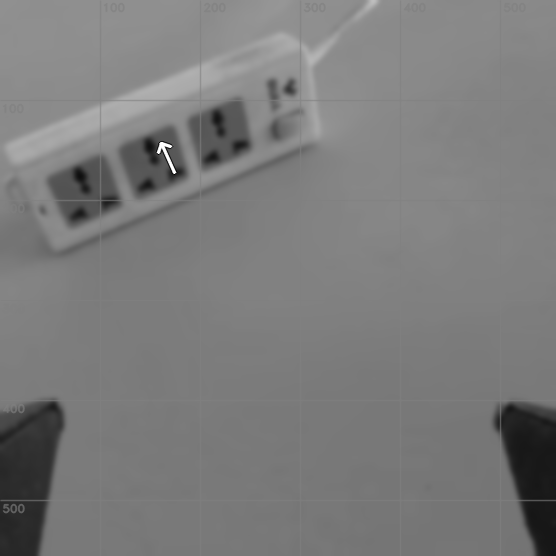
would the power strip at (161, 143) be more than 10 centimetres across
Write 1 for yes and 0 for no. 0
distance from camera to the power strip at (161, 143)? About 35.1 centimetres from the camera.
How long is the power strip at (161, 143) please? My estimate is 17.3 centimetres.
